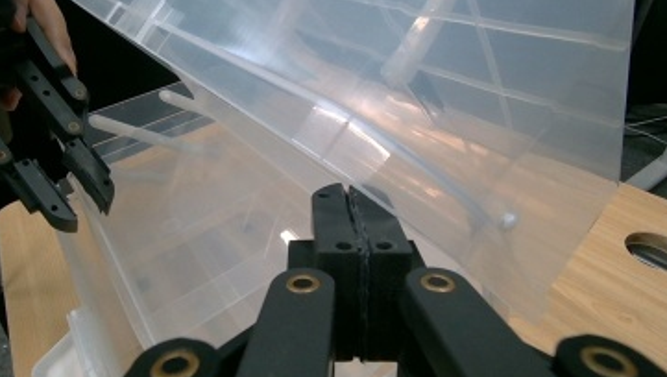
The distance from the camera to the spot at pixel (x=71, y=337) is 9.9 inches.
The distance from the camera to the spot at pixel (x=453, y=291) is 2.7 inches.
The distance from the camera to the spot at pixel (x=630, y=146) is 63.7 inches.
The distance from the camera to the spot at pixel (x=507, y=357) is 2.1 inches.
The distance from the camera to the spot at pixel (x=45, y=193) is 7.6 inches.
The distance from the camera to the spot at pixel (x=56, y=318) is 14.0 inches.
